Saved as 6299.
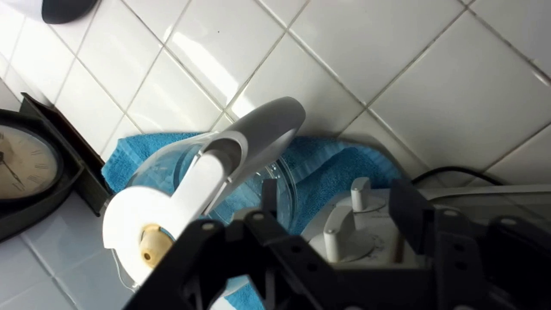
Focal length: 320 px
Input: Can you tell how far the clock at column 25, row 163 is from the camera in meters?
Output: 0.401 m
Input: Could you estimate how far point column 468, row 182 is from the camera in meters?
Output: 0.282 m
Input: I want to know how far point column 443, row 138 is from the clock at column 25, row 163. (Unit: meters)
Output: 0.483 m
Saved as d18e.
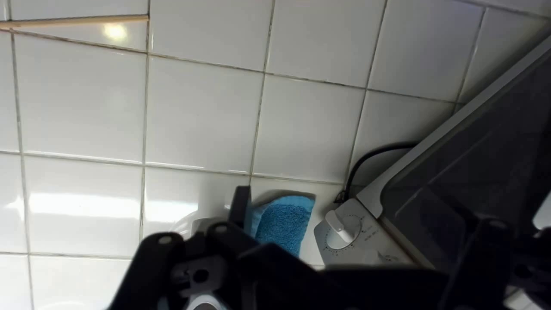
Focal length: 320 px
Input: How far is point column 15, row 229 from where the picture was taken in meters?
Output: 0.329 m
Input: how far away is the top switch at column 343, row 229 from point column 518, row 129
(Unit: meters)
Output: 0.227 m
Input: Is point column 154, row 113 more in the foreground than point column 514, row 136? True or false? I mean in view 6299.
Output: false
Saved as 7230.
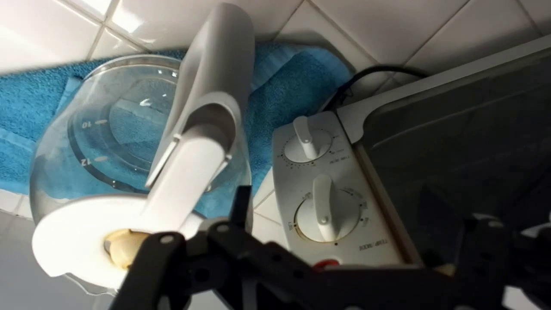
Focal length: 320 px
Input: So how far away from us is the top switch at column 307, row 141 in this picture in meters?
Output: 0.236 m
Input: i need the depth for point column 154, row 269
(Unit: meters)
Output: 0.093 m
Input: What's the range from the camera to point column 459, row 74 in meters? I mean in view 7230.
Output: 0.276 m
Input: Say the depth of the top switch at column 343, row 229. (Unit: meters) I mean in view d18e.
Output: 0.303 m
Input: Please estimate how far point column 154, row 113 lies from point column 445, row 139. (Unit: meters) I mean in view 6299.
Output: 0.339 m
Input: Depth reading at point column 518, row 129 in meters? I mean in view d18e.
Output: 0.344 m
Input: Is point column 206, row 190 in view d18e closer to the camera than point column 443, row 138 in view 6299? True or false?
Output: false
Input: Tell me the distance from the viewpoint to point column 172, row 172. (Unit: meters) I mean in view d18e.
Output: 0.335 m
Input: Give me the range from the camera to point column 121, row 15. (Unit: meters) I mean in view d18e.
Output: 0.283 m
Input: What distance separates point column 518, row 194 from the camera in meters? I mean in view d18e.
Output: 0.363 m
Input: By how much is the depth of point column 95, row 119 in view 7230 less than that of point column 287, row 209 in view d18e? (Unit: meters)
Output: 0.174 m
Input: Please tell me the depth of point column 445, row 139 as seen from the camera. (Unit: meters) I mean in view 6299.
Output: 0.282 m
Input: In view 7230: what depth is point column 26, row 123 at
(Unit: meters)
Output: 0.281 m
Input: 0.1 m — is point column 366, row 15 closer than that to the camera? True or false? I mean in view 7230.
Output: false
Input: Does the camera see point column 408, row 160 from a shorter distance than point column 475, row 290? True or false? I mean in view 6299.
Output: false
